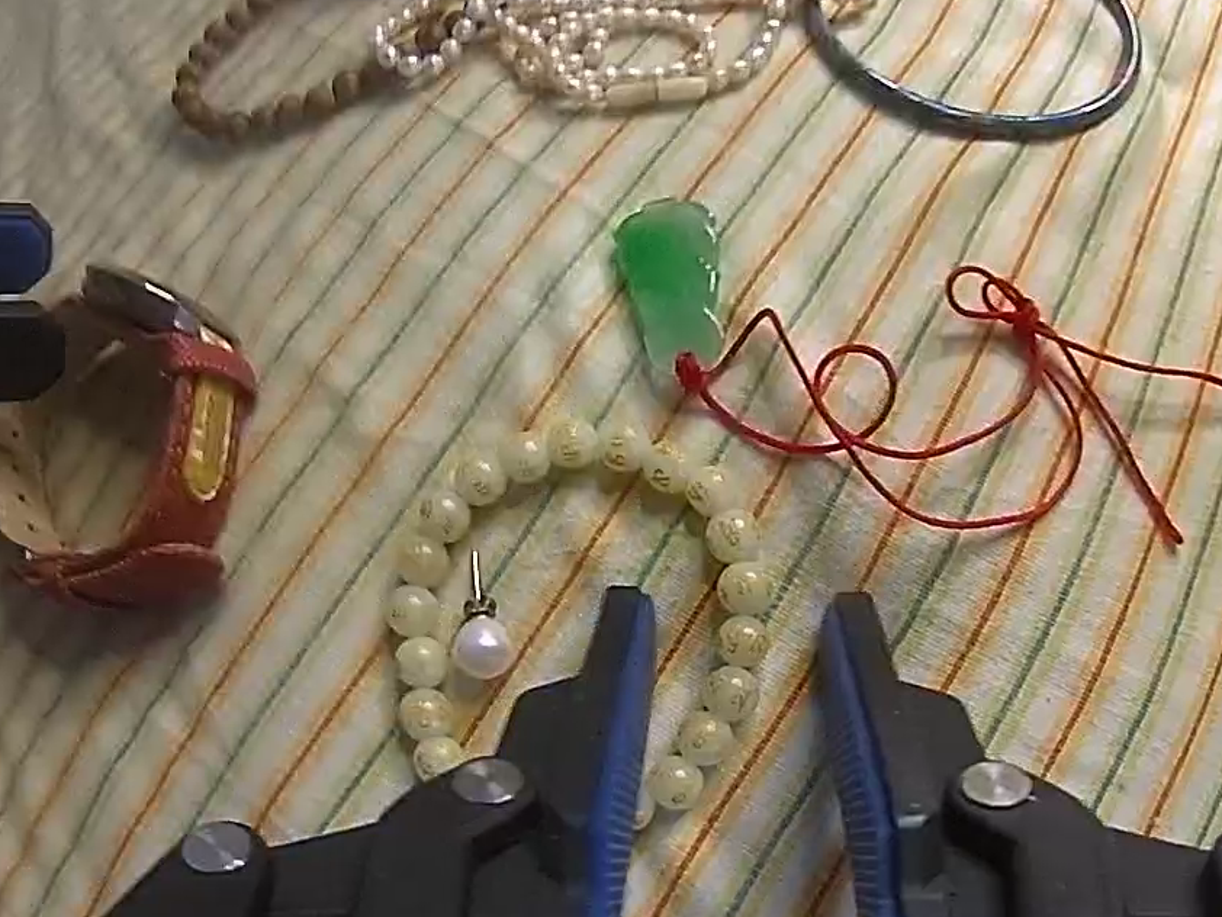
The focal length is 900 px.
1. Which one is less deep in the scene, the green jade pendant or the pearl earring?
pearl earring
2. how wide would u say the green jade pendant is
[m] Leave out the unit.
0.016
